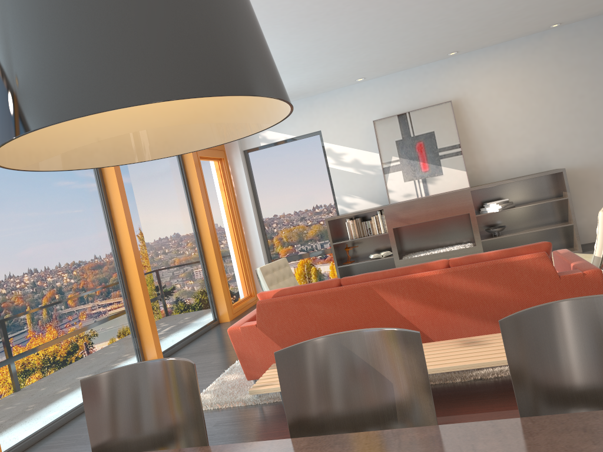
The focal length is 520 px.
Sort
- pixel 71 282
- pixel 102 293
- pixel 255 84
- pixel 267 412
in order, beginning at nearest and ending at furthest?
1. pixel 255 84
2. pixel 267 412
3. pixel 71 282
4. pixel 102 293

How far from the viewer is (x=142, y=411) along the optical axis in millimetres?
1948

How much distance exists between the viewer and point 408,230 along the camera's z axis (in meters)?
7.64

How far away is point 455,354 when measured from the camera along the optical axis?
311cm

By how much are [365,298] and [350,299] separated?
108 mm

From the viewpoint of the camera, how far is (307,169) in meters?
8.72

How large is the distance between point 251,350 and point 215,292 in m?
3.84

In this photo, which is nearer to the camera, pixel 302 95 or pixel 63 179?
pixel 63 179

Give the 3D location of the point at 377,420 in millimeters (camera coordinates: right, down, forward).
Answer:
(248, 648, 1698)

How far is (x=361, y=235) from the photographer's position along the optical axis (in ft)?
26.0

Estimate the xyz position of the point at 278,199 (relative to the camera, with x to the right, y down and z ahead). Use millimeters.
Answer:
(-397, -369, 8906)

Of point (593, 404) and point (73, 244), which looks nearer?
point (593, 404)

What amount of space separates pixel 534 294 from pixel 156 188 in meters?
4.96

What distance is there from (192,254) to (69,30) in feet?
22.3

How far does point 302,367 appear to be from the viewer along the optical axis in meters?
1.73

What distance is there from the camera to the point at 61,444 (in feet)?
13.4

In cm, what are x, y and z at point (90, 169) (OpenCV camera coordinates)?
(-228, -56, 566)

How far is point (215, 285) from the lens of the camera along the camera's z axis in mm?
7677

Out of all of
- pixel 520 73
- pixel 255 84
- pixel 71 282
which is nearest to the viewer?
pixel 255 84

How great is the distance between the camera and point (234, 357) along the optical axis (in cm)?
557

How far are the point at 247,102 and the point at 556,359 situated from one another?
117 centimetres

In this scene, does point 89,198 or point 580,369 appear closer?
point 580,369

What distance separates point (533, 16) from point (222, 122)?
21.8 ft
